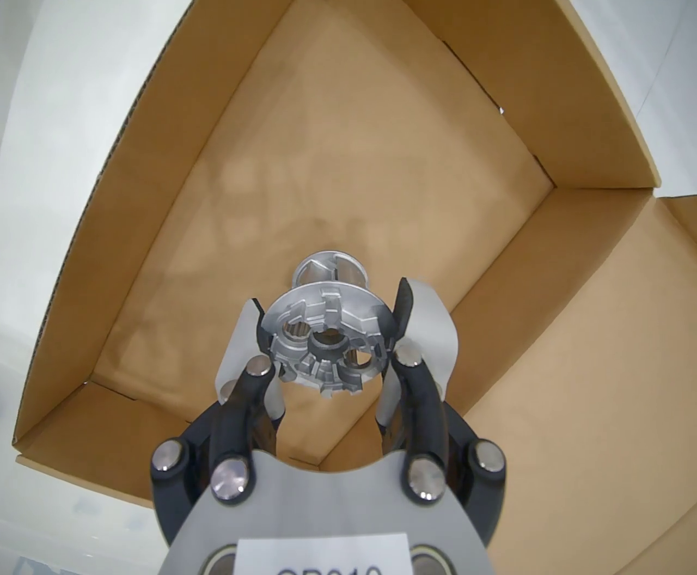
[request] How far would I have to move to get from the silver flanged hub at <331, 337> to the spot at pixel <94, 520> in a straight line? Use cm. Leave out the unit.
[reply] 34.4
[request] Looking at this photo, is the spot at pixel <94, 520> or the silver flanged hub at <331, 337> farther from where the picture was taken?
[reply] spot at pixel <94, 520>
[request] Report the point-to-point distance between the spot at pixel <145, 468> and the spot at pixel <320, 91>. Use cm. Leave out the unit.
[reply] 25.6
